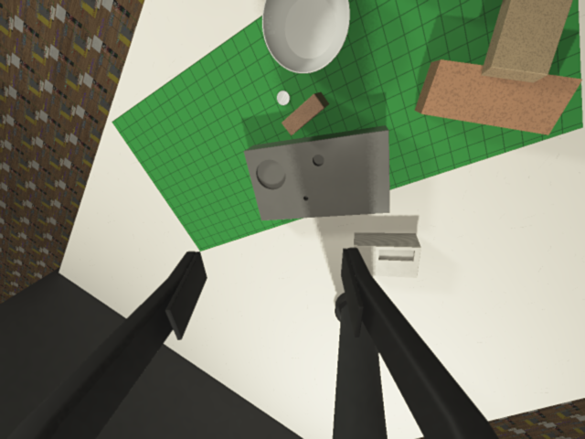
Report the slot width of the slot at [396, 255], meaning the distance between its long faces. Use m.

about 0.020 m

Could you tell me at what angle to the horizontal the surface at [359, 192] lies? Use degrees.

about 0 deg

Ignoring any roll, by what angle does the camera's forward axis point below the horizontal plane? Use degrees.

about 59 deg

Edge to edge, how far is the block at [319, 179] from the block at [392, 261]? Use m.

about 0.054 m

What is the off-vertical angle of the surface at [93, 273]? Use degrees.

about 90 deg

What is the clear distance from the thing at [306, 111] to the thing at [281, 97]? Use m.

about 0.019 m

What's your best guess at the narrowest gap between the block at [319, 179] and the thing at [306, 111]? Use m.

about 0.014 m

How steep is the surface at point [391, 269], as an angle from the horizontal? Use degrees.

about 0 deg

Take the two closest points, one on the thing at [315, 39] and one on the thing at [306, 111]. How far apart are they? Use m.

about 0.023 m

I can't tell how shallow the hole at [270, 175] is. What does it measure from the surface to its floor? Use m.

about 0.007 m

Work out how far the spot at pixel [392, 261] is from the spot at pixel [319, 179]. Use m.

about 0.174 m

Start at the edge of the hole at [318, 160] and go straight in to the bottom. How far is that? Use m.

about 0.010 m

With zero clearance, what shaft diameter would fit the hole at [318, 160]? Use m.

about 0.016 m

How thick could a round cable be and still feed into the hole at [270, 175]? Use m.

about 0.046 m

